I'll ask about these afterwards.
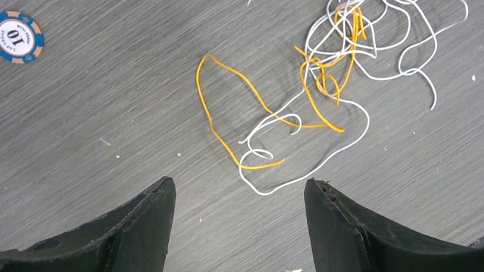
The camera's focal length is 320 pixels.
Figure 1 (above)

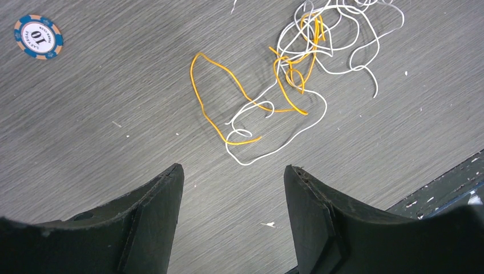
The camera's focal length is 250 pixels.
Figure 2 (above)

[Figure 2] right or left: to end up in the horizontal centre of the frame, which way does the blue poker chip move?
right
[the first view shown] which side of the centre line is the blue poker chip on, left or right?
left
